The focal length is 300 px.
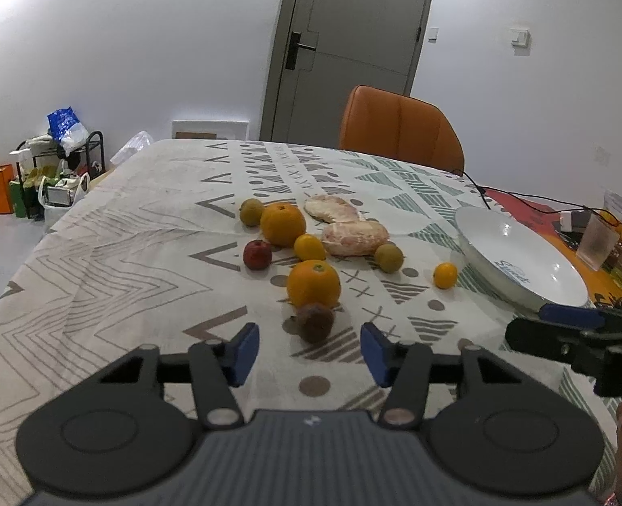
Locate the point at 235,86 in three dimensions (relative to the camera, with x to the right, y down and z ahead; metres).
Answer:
(-0.421, -0.930, 1.456)

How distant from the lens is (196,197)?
1.027ft

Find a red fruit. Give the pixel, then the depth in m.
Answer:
(257, 254), 0.233 m

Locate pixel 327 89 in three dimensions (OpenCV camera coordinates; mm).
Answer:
(98, -954, 1566)

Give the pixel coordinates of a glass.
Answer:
[599, 238]

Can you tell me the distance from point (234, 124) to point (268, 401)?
66.08 inches

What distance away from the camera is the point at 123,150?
131.0 centimetres

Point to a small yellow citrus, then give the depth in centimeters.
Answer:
[310, 248], 25.0 centimeters

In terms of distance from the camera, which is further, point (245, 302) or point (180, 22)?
point (180, 22)

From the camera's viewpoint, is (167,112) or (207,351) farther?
(167,112)

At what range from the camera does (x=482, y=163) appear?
1139 mm

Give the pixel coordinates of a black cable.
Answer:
[481,190]

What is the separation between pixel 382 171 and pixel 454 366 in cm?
47.8

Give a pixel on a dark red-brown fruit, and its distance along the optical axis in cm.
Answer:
(314, 321), 18.0 cm

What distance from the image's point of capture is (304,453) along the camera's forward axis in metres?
0.048

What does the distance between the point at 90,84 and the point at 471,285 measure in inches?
78.81

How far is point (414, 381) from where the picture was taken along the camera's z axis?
0.240 ft

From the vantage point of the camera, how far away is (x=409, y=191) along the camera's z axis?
0.463 meters

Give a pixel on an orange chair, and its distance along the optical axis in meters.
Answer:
(399,125), 0.869 meters

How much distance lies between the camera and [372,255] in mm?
281

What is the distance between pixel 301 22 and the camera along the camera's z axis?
130.3 centimetres

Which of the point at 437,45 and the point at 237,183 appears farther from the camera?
the point at 437,45

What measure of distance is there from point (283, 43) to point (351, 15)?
43.9cm
